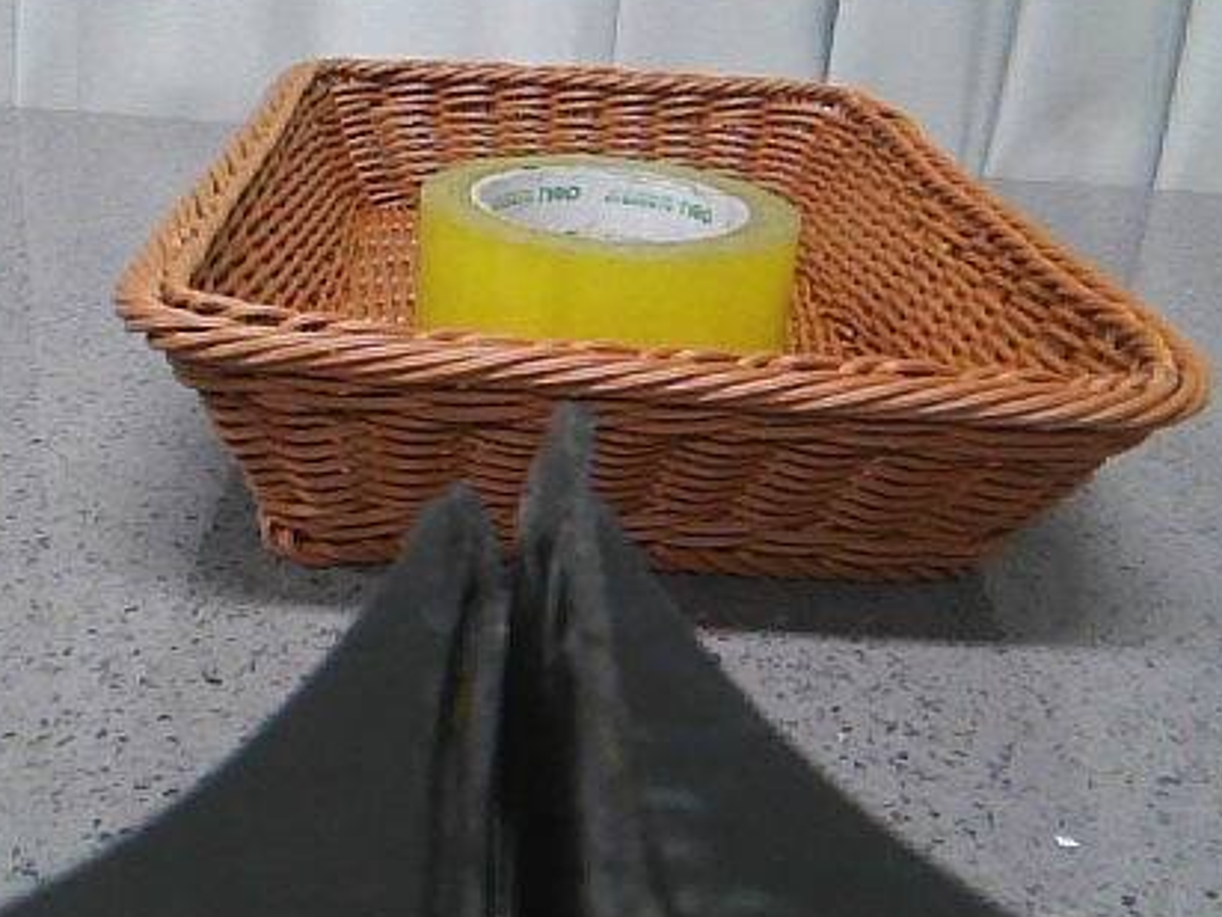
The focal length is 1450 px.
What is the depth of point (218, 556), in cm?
34.2
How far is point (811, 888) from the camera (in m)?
0.066
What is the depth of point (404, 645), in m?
0.093
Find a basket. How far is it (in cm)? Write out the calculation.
Pixel: (707, 443)
Edges: (116, 305), (1181, 336)
Size in pixels = √((1181 − 116)² + (336 − 305)²) = 1065 px
Physical size ≈ 24.1 cm
Depth = focal length × physical size / size in pixels = 1450 × 24.1 / 1065 = 32.8 cm
